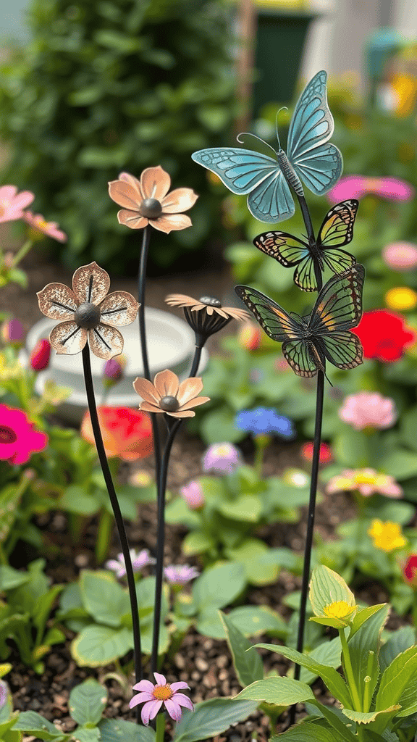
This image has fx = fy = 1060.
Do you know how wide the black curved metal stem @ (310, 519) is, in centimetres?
0.7 cm
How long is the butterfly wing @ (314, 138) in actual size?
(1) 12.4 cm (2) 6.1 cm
1
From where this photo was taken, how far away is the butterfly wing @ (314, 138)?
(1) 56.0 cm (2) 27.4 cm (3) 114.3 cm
3
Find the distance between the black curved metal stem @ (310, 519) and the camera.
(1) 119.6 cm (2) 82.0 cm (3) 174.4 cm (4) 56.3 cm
1
